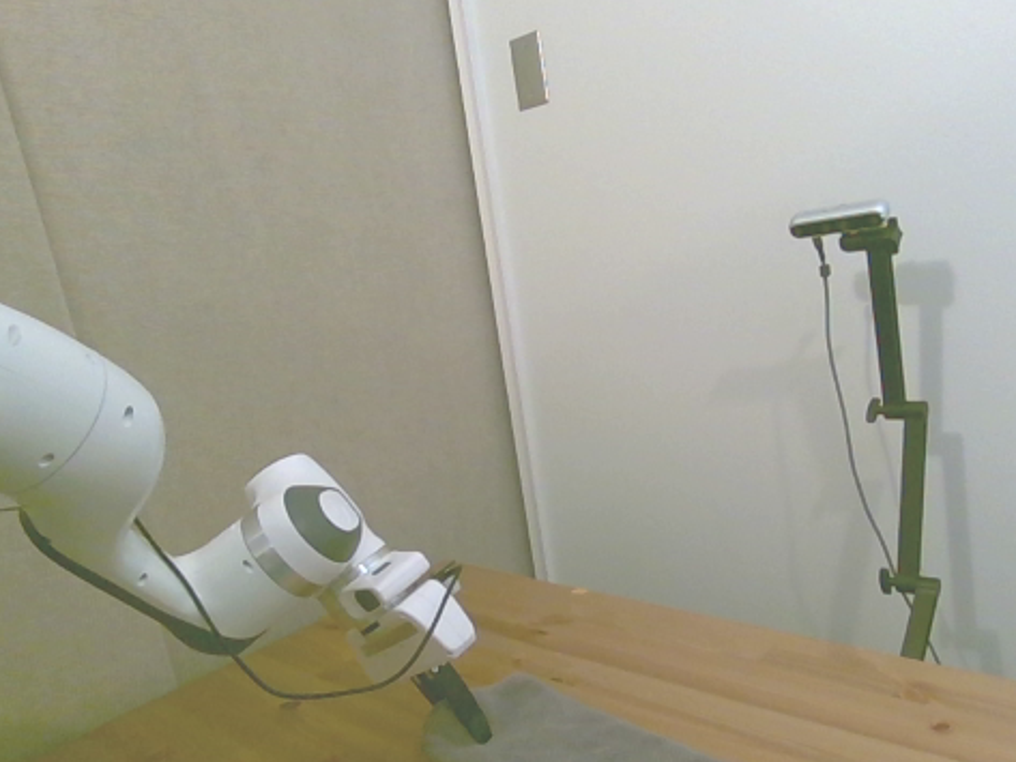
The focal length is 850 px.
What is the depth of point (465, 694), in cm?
86.2
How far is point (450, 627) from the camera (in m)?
0.799
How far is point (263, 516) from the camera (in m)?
0.746
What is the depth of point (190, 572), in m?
0.747
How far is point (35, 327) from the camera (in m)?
0.527
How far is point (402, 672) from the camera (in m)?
0.882
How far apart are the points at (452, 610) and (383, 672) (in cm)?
16.0
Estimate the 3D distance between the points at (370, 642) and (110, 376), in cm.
42.6
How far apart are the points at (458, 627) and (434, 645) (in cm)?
2.8
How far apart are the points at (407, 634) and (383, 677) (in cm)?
11.1
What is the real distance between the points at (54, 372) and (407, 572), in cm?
36.5
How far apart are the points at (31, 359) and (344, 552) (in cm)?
31.4
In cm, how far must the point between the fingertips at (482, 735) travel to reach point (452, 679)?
7.6
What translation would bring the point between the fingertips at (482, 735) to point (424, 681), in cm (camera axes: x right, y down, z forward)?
-6.0, -5.6, -0.2
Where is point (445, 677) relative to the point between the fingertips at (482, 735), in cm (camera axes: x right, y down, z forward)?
-3.3, -6.8, -3.2
